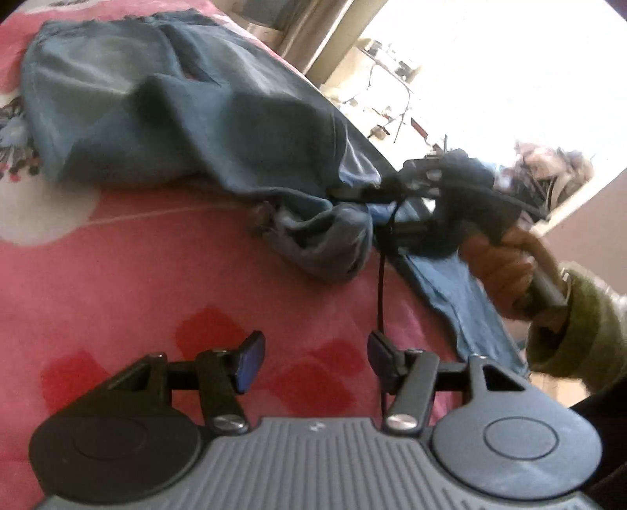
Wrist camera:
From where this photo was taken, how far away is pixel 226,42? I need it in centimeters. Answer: ~30.8 cm
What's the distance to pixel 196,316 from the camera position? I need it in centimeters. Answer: ~16.3 cm
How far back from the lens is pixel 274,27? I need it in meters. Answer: ~1.144 m
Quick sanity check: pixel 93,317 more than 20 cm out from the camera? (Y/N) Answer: N
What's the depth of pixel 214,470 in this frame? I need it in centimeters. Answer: ~4.4 cm
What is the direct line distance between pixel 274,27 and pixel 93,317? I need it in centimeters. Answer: ~165.9 cm
